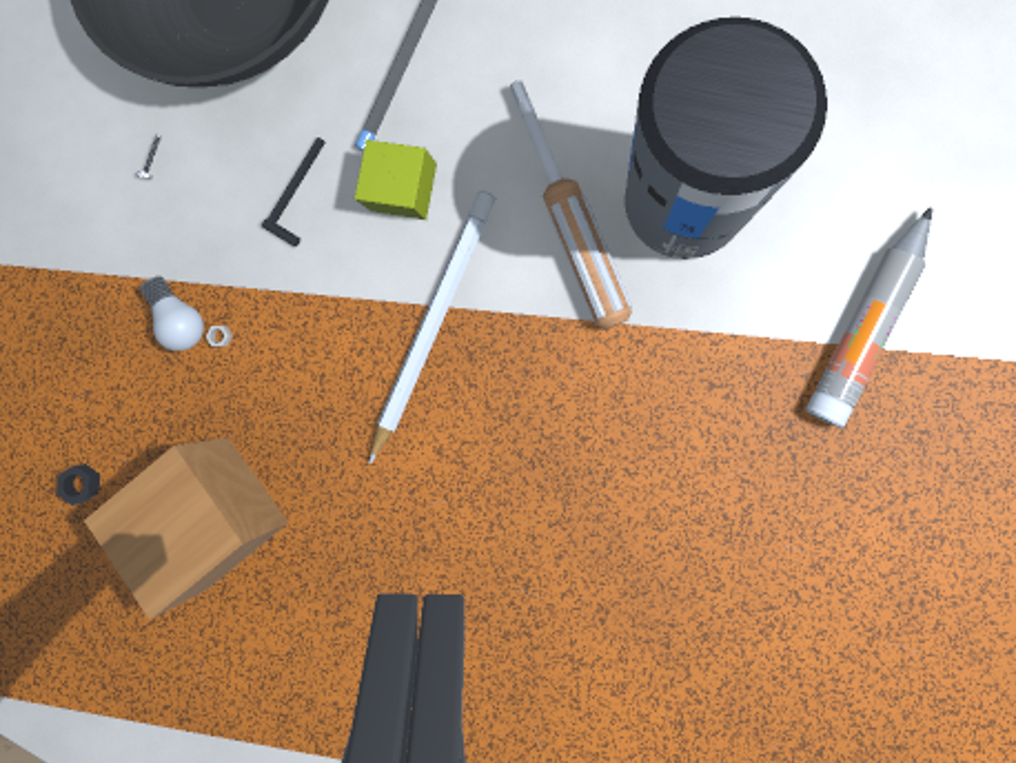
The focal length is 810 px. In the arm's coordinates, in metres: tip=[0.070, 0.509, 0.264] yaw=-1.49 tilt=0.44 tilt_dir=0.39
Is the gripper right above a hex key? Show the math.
Hex key: pixel (289, 194)
Going straight down, the gripper lands at: (535, 464)
Error right in the picture ≈ -0.116 m
Error up in the picture ≈ 0.124 m
Picture right, in the arm's axes = (cos(yaw), sin(yaw)) = (cos(-1.49), sin(-1.49)) = (0.081, -0.997)
Picture up, in the arm's axes = (-sin(yaw), cos(yaw)) = (0.997, 0.081)
Move = error right · picture right + error up · picture up = -0.116 · (0.081, -0.997) + 0.124 · (0.997, 0.081) = (0.114, 0.126) m
Goal = tip + move = (0.070, 0.509) + (0.114, 0.126) = (0.184, 0.635) m
Distance to move = √(0.114² + 0.126²) = 0.170 m
Lined up (within 0.02 m)? 0.170 ≥ 0.02, so no
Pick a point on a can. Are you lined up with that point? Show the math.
Can: pixel (719, 131)
Going straight down, the gripper lands at: (535, 464)
Error right in the picture ≈ 0.063 m
Error up in the picture ≈ 0.108 m
Picture right, in the arm's axes = (cos(yaw), sin(yaw)) = (cos(-1.49), sin(-1.49)) = (0.081, -0.997)
Picture up, in the arm's axes = (-sin(yaw), cos(yaw)) = (0.997, 0.081)
Move = error right · picture right + error up · picture up = 0.063 · (0.081, -0.997) + 0.108 · (0.997, 0.081) = (0.113, -0.054) m
Goal = tip + move = (0.070, 0.509) + (0.113, -0.054) = (0.183, 0.455) m
Distance to move = √(0.113² + (-0.054)²) = 0.125 m
Lined up (within 0.02 m)? 0.125 ≥ 0.02, so no
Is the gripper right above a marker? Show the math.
Marker: pixel (870, 327)
Going straight down, the gripper lands at: (535, 464)
Error right in the picture ≈ 0.138 m
Error up in the picture ≈ 0.061 m
Picture right, in the arm's axes = (cos(yaw), sin(yaw)) = (cos(-1.49), sin(-1.49)) = (0.081, -0.997)
Picture up, in the arm's axes = (-sin(yaw), cos(yaw)) = (0.997, 0.081)
Move = error right · picture right + error up · picture up = 0.138 · (0.081, -0.997) + 0.061 · (0.997, 0.081) = (0.072, -0.133) m
Goal = tip + move = (0.070, 0.509) + (0.072, -0.133) = (0.142, 0.376) m
Distance to move = √(0.072² + (-0.133)²) = 0.151 m
Lined up (within 0.02 m)? 0.151 ≥ 0.02, so no
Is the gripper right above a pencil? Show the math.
Pencil: pixel (433, 320)
Going straight down, the gripper lands at: (535, 464)
Error right in the picture ≈ -0.045 m
Error up in the picture ≈ 0.064 m
Picture right, in the arm's axes = (cos(yaw), sin(yaw)) = (cos(-1.49), sin(-1.49)) = (0.081, -0.997)
Picture up, in the arm's axes = (-sin(yaw), cos(yaw)) = (0.997, 0.081)
Move = error right · picture right + error up · picture up = -0.045 · (0.081, -0.997) + 0.064 · (0.997, 0.081) = (0.060, 0.050) m
Goal = tip + move = (0.070, 0.509) + (0.060, 0.050) = (0.130, 0.559) m
Distance to move = √(0.060² + 0.050²) = 0.078 m
Lined up (within 0.02 m)? 0.078 ≥ 0.02, so no
